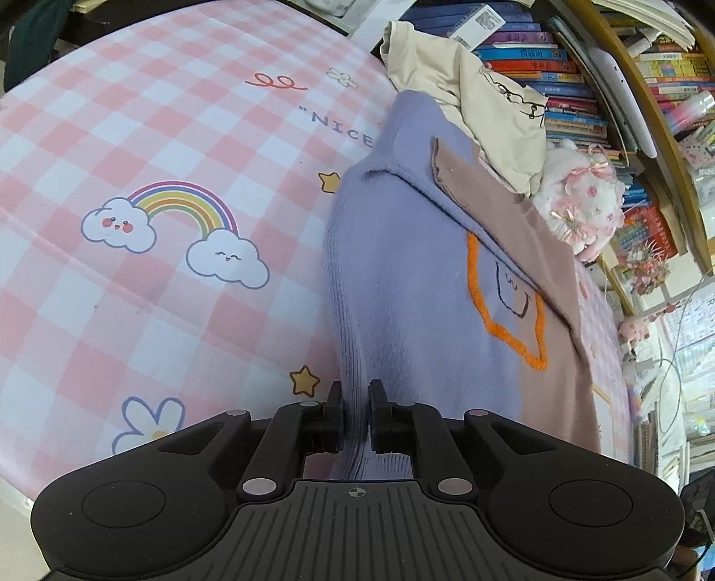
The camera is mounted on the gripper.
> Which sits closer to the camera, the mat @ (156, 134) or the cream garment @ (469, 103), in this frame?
The mat
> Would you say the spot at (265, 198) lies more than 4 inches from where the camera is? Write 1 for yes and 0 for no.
1
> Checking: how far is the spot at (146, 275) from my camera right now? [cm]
13.2 centimeters
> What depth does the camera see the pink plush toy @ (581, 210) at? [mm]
452 millimeters
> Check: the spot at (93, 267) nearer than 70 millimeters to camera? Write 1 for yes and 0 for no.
0
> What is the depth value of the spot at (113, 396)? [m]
0.106 meters
